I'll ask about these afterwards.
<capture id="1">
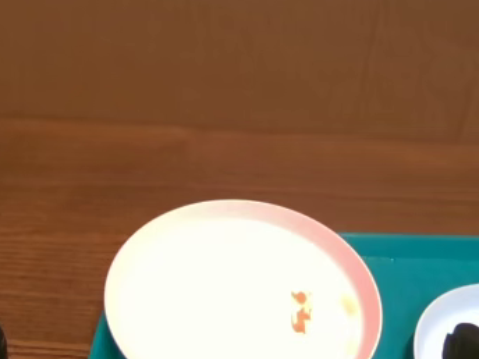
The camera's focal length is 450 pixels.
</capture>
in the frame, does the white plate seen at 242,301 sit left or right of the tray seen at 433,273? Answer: Left
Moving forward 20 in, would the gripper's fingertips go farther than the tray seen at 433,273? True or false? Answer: True
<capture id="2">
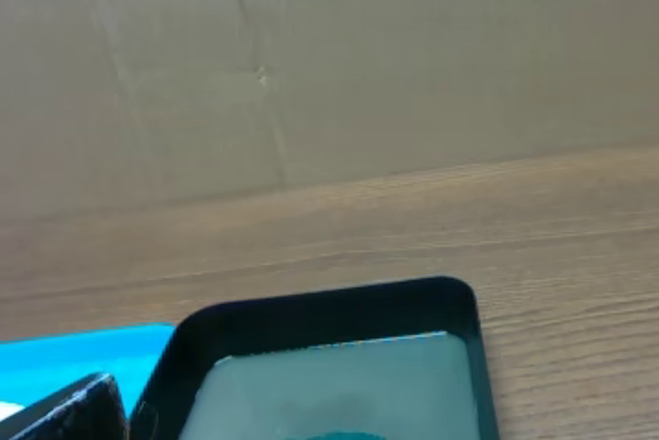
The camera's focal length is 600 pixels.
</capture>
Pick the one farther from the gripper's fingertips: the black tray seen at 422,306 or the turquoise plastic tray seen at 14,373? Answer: The turquoise plastic tray
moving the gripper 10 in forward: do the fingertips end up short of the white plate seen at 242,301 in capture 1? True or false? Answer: False
